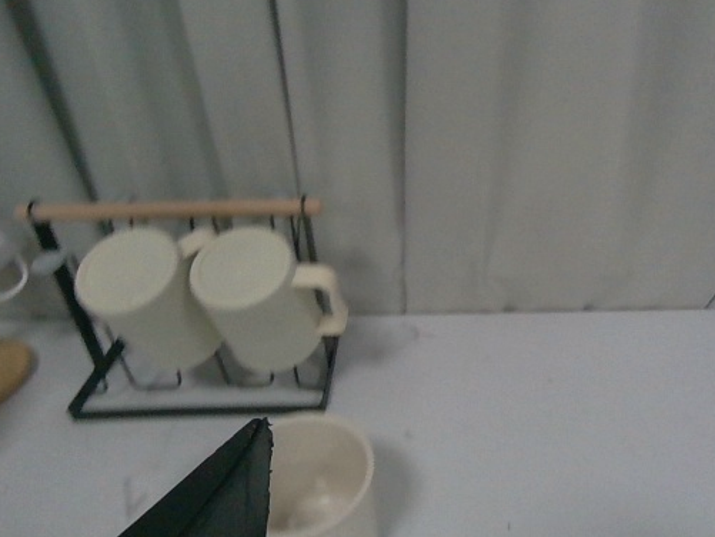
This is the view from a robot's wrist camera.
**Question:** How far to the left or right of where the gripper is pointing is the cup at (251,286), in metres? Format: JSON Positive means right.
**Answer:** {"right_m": -0.138}

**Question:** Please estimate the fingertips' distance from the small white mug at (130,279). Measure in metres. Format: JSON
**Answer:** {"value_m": 0.376}

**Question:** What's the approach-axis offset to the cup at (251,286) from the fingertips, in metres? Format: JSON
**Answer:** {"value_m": 0.273}

